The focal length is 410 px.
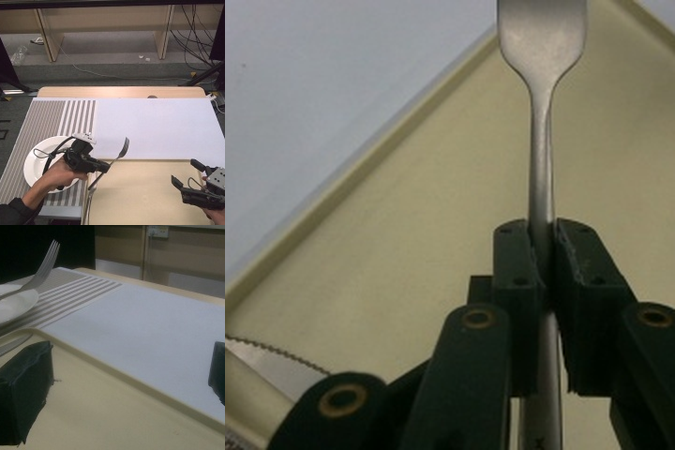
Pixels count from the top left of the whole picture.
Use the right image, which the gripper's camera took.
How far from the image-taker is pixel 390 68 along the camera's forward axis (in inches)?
9.67

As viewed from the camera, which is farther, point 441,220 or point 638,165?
point 638,165

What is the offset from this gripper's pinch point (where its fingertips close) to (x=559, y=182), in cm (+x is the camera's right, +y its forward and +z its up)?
(4.1, 13.2, 3.3)

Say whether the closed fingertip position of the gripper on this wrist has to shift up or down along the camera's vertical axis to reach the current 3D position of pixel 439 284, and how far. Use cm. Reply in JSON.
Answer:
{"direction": "down", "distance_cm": 2.1}

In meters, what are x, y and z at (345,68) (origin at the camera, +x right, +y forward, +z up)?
(-0.057, 0.237, 0.088)

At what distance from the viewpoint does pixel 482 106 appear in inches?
9.79

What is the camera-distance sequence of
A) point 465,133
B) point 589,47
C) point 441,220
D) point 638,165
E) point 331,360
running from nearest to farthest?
point 331,360 → point 441,220 → point 465,133 → point 638,165 → point 589,47

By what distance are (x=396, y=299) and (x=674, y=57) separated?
30.7 centimetres

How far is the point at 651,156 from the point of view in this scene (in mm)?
273

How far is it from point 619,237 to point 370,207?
0.485 ft

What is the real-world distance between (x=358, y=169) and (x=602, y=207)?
0.477 ft

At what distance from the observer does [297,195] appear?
0.20 meters

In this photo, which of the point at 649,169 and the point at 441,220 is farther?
the point at 649,169

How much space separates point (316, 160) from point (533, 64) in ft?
0.48

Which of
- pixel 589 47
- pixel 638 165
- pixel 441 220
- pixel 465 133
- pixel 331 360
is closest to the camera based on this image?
pixel 331 360

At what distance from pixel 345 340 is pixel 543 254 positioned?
0.12 meters

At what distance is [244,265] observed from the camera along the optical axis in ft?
0.61

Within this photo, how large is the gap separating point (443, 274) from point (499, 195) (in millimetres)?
57

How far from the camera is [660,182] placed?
0.27 m

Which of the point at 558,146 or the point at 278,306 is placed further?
the point at 558,146

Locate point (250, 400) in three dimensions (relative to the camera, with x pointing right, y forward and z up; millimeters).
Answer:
(-73, 162, -65)

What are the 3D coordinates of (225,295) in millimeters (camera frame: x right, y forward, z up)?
(-84, 168, -27)

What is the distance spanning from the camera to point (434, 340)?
19.0cm

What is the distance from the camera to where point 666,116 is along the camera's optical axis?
293 mm

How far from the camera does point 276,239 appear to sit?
0.18m

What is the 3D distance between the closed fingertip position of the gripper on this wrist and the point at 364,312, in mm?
103

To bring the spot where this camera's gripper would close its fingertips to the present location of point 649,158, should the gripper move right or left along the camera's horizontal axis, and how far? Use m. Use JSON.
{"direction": "right", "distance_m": 0.116}
